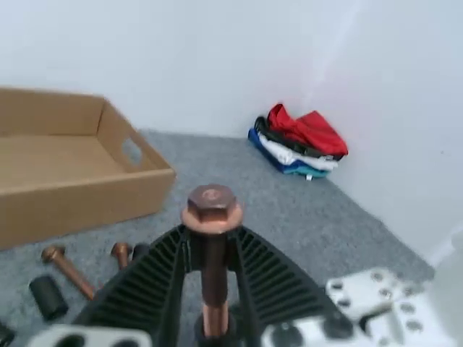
Input: need distance the held bolt at (212, 254) to the point at (259, 252)
(Unit: centimeters) Round it. Just the number.
Output: 2
Input: Between the point at (265, 63) and the held bolt at (212, 254), which is nearer the lens?
Output: held bolt at (212, 254)
Input: From this vantage point, how far off is the point at (217, 205)? (Unit: centimeters) Round it. Just the number.
Output: 11
Input: The point at (451, 114) — depth? (Unit: centimeters) Round it. Just the number.
Output: 58
Input: What depth does the camera see the point at (259, 252) at? (Unit: centimeters) Round it. Just the number.
Output: 10
Input: I'd like to know the distance between the point at (451, 114) and the point at (365, 166). (Unit: centimeters) Round it. Just the number.
Output: 18
Input: Roughly how much farther back than the point at (28, 142) is the point at (365, 166)? (Unit: centimeters) Round it. Just the number.
Output: 29
Input: Depth to the point at (415, 141), please. (Unit: centimeters) Round it. Just the number.
Output: 63
